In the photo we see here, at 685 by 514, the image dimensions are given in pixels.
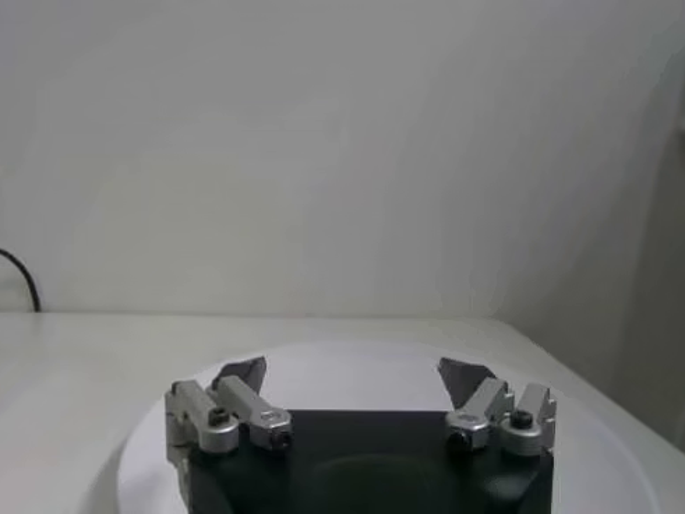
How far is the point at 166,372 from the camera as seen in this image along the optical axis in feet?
1.43

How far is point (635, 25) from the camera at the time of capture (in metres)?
0.58

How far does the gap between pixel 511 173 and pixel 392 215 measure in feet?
0.54

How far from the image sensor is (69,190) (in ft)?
1.86

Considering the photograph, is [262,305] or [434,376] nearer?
[434,376]

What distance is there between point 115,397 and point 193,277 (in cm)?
23.3

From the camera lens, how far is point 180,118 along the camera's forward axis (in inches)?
22.01

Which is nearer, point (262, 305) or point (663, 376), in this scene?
point (262, 305)

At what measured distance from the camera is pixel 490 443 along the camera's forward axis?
14.7 centimetres

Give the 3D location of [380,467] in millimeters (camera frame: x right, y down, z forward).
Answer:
(11, 61, 133)

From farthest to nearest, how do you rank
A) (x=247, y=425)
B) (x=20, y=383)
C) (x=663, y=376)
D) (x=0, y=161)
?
(x=663, y=376) > (x=0, y=161) > (x=20, y=383) > (x=247, y=425)

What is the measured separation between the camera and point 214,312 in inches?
23.84

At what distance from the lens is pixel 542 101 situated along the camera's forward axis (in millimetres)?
587

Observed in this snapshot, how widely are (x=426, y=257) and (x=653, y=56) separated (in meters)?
0.39

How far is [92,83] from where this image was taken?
54.6 centimetres

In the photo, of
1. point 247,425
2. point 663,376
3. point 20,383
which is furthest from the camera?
point 663,376

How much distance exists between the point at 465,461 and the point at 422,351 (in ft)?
1.18

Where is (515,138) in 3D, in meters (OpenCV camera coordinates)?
(0.223, -0.152, 0.594)

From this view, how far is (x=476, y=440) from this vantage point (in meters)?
0.14

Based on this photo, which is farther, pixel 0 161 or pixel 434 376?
pixel 0 161

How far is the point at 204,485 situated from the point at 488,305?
0.56 m

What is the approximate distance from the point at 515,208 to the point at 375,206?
0.614ft

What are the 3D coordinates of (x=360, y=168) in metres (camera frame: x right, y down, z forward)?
(0.023, -0.113, 0.586)
